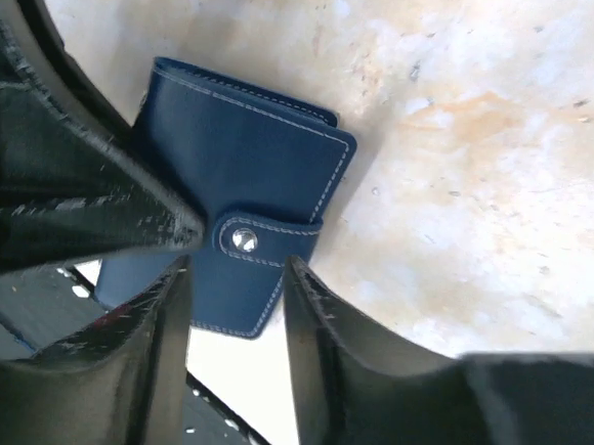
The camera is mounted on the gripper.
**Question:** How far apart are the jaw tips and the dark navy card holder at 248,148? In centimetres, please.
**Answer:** About 4.1 centimetres.

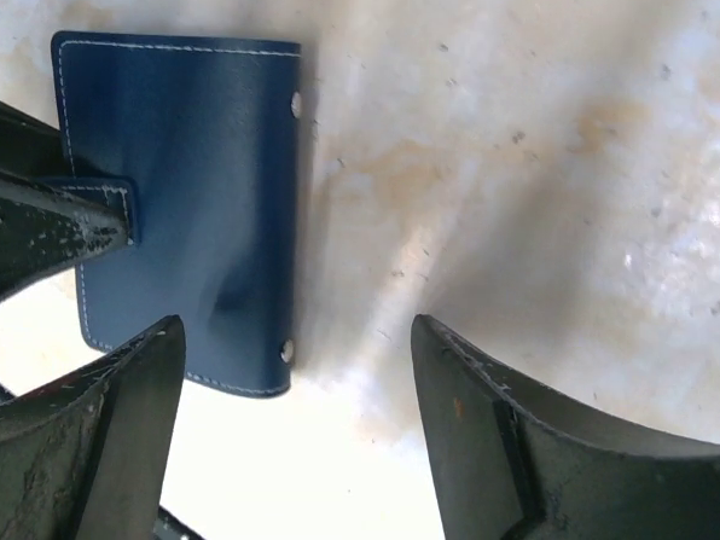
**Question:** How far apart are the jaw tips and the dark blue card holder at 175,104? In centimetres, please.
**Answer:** About 7.0 centimetres.

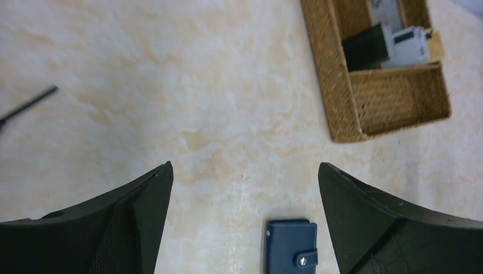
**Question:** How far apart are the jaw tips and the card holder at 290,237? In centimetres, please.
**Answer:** About 24.1 centimetres.

